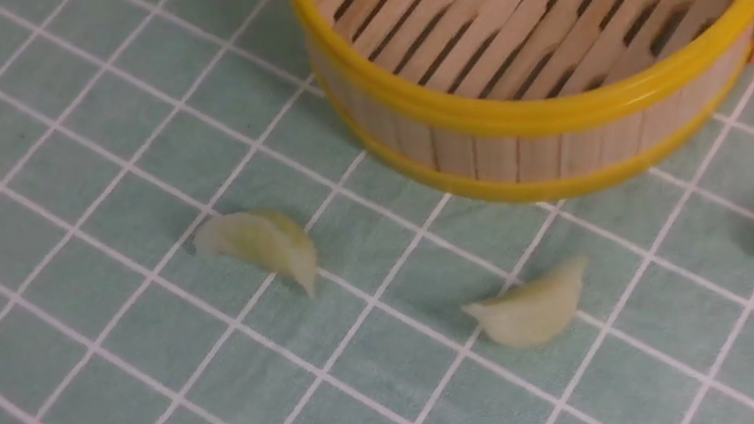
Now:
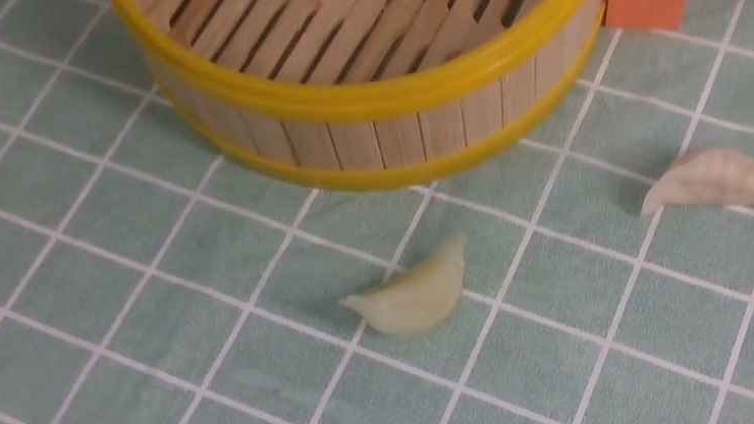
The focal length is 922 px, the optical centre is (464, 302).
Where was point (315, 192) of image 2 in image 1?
[447, 196]
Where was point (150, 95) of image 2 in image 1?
[305, 84]
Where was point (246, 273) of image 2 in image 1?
[374, 268]
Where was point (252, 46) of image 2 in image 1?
[408, 48]
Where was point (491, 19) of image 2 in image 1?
[640, 46]
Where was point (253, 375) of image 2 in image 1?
[370, 366]
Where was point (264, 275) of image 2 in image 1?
[391, 272]
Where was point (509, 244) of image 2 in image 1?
[626, 271]
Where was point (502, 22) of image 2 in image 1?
[651, 50]
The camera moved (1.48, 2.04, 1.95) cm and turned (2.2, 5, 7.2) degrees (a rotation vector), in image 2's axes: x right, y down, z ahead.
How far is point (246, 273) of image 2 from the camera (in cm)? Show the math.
Same point in image 1: (374, 268)
Lens distortion: small
With the camera's turn undone = (374, 268) rotated by (-2.2, -5, -7.2) degrees = (291, 320)
Disparity in y = 320 − 273 = 47 px
Pixels from centre = 320 − 302 = 18 px
Depth = (focal length × move down − pixels from centre × move ahead) ÷ disparity = (922 × 2.04 − 18 × 1.95) ÷ 47 = (1880.88 − 35.1) ÷ 47 = 1845.78 ÷ 47 = 39.3 cm
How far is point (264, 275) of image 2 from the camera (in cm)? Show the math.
Same point in image 1: (391, 272)
Lens distortion: small
With the camera's turn undone = (391, 272) rotated by (-2.2, -5, -7.2) degrees = (309, 322)
Disparity in y = 322 − 275 = 47 px
Pixels from centre = 322 − 302 = 20 px
Depth = (focal length × move down − pixels from centre × move ahead) ÷ disparity = (922 × 2.04 − 20 × 1.95) ÷ 47 = (1880.88 − 39) ÷ 47 = 1841.88 ÷ 47 = 39.2 cm
